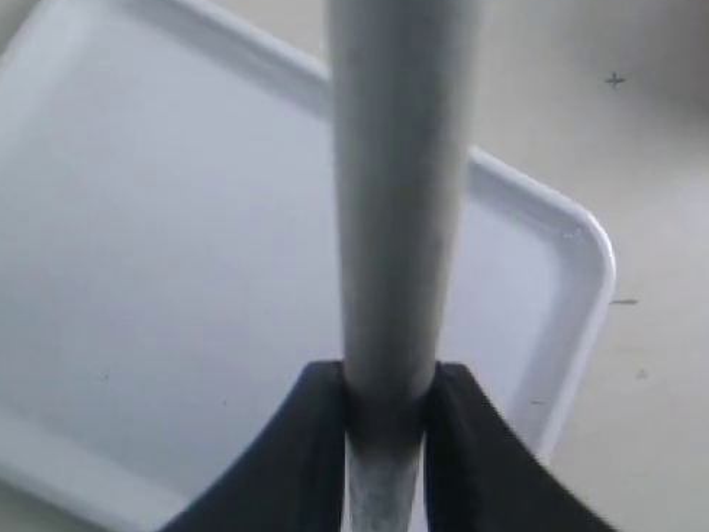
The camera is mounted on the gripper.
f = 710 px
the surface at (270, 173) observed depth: 30cm
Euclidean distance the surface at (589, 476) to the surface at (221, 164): 20cm
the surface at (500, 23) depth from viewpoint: 33cm
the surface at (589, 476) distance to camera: 30cm
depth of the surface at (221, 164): 29cm
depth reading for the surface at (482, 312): 30cm
